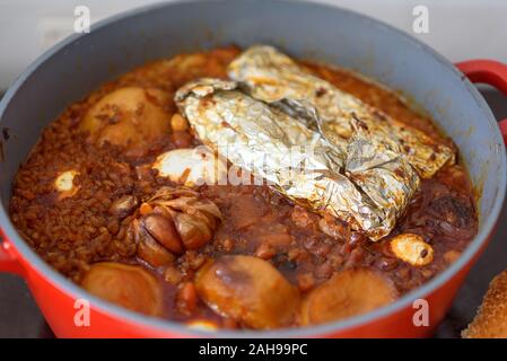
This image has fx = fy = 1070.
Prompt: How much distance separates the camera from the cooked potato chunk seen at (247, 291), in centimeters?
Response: 56.4cm.

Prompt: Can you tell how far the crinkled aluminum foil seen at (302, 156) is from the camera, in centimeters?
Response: 64.7cm.

